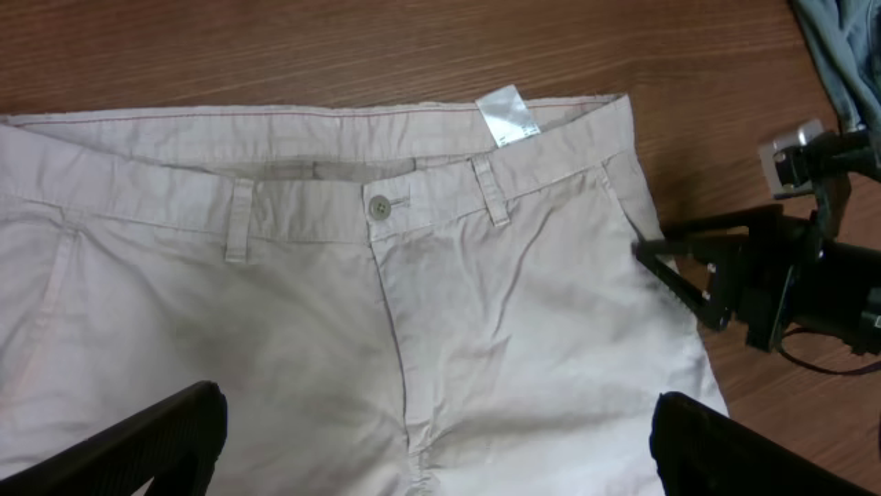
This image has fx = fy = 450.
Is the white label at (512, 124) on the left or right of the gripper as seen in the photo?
Right.

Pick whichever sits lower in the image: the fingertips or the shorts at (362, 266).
The fingertips.

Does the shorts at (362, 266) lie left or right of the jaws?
Left.

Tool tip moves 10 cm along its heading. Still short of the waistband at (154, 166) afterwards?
Yep.

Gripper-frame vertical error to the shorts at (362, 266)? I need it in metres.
Down by 0.080 m.

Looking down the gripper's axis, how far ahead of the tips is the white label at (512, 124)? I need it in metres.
~0.284 m.

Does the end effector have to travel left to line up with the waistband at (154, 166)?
Yep.

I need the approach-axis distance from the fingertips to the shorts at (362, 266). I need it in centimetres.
~21.3 cm.

